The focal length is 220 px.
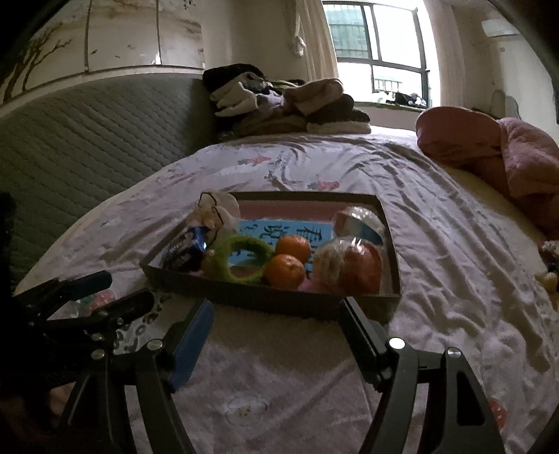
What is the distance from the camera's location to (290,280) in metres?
0.196

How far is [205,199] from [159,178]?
1.591 ft

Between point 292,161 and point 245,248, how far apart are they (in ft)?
1.398

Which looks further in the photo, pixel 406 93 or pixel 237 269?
pixel 406 93

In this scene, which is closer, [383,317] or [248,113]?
[383,317]

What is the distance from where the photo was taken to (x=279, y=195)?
0.377 metres

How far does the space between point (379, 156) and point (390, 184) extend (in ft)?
0.681

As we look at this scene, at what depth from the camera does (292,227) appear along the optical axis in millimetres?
318

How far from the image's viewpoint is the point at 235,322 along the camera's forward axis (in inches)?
7.54

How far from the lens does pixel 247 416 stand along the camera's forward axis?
4.65 inches

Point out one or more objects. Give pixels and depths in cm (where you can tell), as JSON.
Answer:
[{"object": "dark blue snack packet", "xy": [185, 249], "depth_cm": 23.7}, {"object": "pink duvet", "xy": [495, 150]}, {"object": "wrapped red fruit", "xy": [353, 265], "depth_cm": 17.1}, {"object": "fuzzy green ring", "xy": [240, 258]}, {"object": "tray", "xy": [245, 293], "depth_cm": 19.3}, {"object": "pale plush toy", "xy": [217, 210], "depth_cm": 29.3}]

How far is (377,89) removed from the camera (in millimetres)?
2351

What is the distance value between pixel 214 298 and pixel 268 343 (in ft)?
0.252

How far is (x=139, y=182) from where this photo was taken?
720 mm

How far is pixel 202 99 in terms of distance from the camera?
1.108 meters

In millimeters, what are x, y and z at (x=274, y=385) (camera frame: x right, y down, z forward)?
(-2, 107, 138)

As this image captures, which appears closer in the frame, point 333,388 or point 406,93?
point 333,388

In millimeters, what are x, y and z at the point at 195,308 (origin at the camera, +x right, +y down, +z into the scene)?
(-41, 32, 100)
